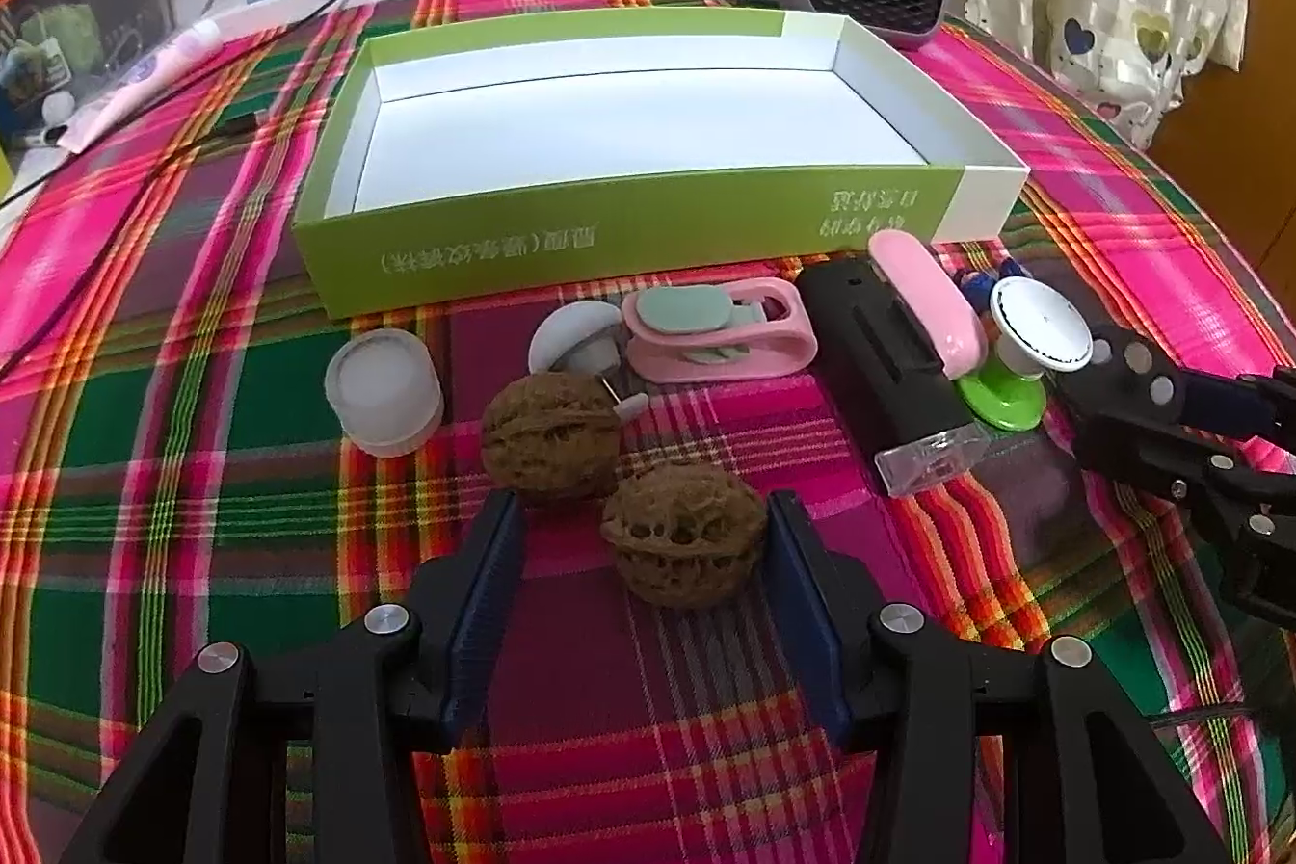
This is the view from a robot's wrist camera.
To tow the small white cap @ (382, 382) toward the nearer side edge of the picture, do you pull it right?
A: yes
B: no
B
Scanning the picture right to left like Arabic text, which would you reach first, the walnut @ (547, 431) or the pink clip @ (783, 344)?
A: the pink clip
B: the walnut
A
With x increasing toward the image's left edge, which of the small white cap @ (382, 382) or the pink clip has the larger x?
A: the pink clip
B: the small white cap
B
